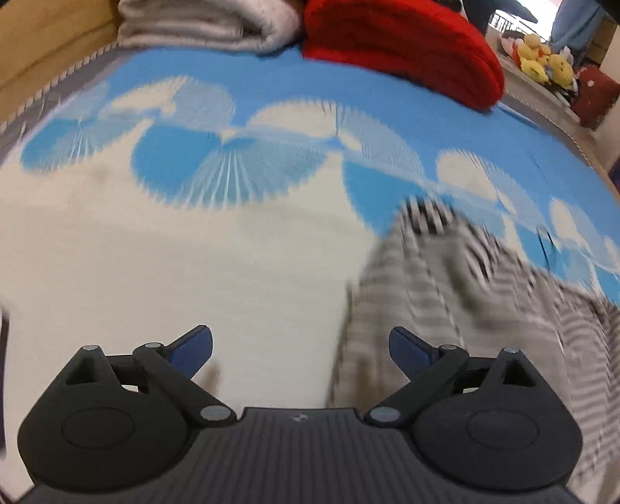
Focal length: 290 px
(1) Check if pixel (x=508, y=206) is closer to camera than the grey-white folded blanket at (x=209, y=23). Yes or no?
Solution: yes
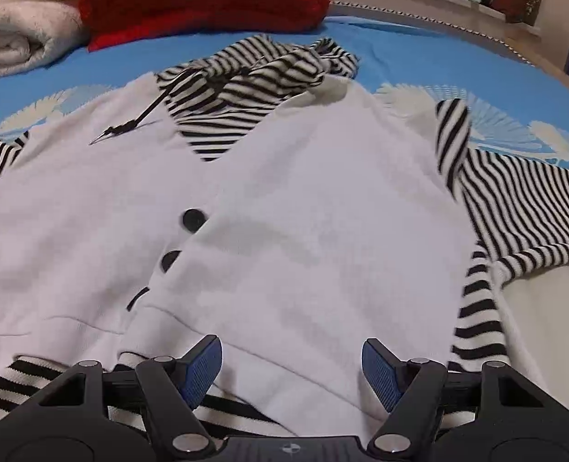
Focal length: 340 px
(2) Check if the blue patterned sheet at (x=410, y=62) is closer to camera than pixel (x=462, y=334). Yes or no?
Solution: no
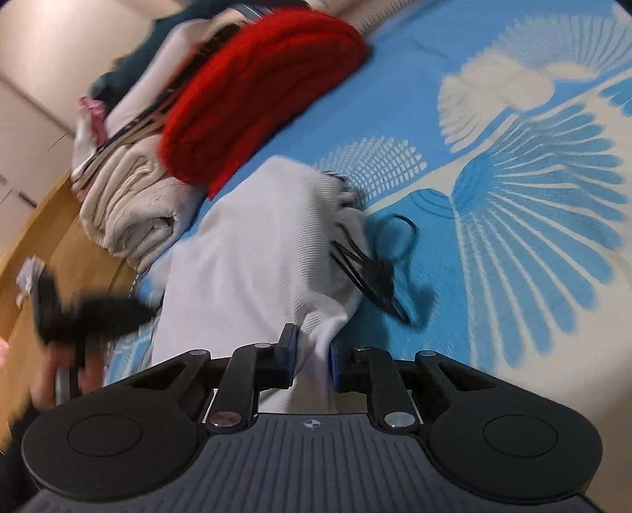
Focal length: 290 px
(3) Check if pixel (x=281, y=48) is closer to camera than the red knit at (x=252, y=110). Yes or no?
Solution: yes
